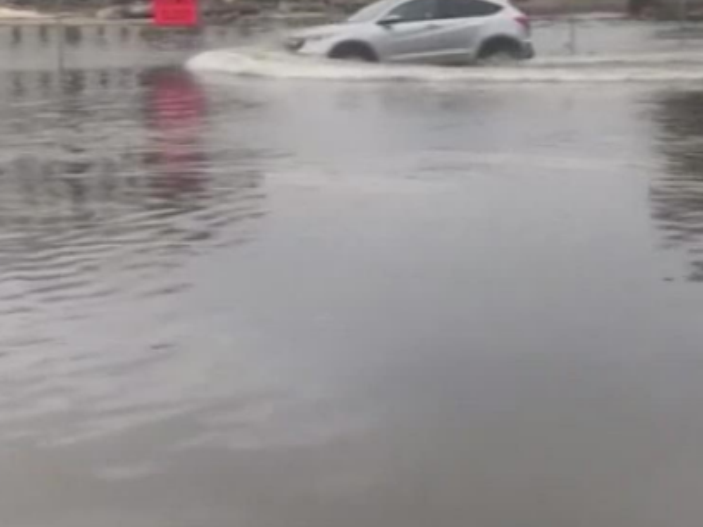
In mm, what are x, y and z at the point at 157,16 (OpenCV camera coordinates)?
(-4297, -5492, 40285)

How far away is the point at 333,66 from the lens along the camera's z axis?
28.3 metres

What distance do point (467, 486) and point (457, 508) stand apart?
0.77 ft

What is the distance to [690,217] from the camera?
12.0m

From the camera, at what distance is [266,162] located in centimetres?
1557

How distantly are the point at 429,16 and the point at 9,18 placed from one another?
20514 mm

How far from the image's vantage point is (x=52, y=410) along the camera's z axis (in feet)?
23.9

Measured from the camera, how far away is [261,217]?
12.3 metres

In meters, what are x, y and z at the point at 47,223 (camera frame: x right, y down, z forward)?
(-2.04, -0.27, 12.24)

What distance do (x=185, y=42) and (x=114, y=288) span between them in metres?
29.2

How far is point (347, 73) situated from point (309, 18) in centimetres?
1273

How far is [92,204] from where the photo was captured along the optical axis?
13.1m

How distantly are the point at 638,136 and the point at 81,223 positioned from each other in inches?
281

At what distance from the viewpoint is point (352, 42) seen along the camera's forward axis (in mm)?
29489

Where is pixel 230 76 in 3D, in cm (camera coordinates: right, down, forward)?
(-185, -285, 2760)

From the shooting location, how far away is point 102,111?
21.4 meters

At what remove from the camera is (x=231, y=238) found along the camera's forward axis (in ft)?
37.6
